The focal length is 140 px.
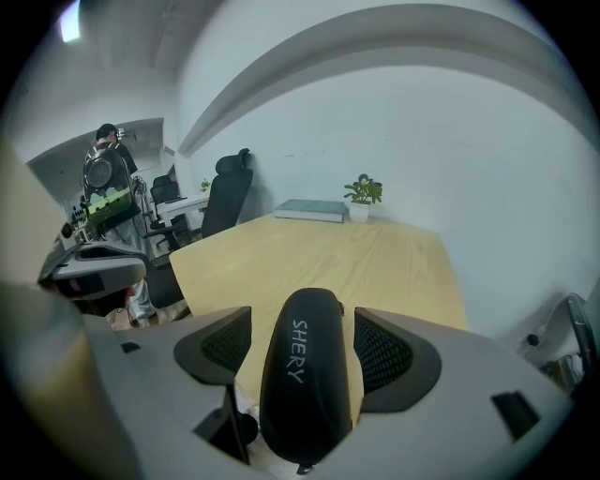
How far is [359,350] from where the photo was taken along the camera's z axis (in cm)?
7.2

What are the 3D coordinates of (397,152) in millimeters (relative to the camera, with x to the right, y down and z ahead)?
(342, -301, 390)

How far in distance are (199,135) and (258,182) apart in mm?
1313

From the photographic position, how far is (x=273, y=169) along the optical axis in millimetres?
778

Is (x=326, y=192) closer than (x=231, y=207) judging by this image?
Yes

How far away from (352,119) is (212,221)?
1.023 m

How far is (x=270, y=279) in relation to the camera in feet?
0.783

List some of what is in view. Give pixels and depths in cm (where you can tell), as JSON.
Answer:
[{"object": "person", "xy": [108, 170]}, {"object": "small potted plant", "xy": [363, 192], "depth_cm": 42.0}, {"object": "case", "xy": [305, 385]}]

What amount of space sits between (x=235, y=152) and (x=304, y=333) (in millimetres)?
1229

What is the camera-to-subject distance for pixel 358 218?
452 mm

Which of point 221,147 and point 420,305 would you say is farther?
point 221,147

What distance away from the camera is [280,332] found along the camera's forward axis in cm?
10.6

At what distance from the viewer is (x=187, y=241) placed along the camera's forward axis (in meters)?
2.128

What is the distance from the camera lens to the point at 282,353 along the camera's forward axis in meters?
0.088

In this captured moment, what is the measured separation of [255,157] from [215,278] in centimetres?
85.8

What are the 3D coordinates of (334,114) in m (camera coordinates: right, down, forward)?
(0.143, -0.506, 0.460)

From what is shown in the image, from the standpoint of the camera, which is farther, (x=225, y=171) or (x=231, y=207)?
(x=225, y=171)

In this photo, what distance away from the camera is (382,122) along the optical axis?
1.220 feet
